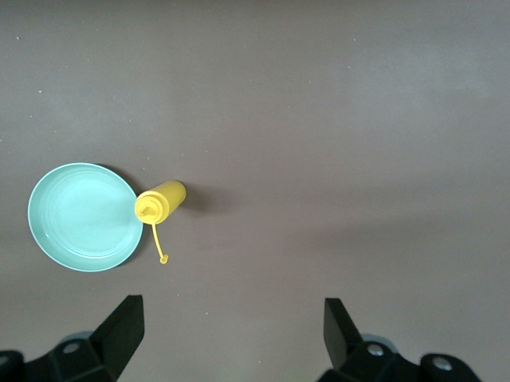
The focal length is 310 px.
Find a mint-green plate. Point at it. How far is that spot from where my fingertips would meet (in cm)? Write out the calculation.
Where the fingertips would meet: at (236, 304), depth ≈ 16.4 cm
Mint-green plate: at (84, 222), depth ≈ 55.8 cm
Forward = object depth − fingertip depth = 55.8 − 16.4 = 39.4 cm
Right of the fingertips ≈ -30.5 cm
Down from the fingertips ≈ -0.5 cm
Distance = √(forward² + right² + down²) = √(39.4² + (-30.5)² + (-0.5)²) = 49.8 cm
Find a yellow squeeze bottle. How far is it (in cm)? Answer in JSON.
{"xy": [158, 202], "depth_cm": 41.7}
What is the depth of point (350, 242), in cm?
58.8
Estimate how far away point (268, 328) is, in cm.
61.4
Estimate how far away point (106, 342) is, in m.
0.11
